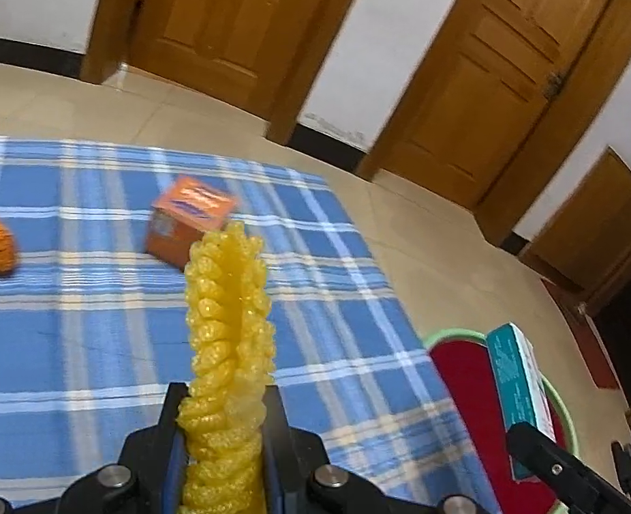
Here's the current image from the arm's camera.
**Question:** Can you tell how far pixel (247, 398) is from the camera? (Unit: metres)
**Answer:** 0.09 m

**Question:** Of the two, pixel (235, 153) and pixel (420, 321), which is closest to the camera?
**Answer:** pixel (420, 321)

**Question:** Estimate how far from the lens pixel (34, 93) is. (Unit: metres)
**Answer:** 1.33 m

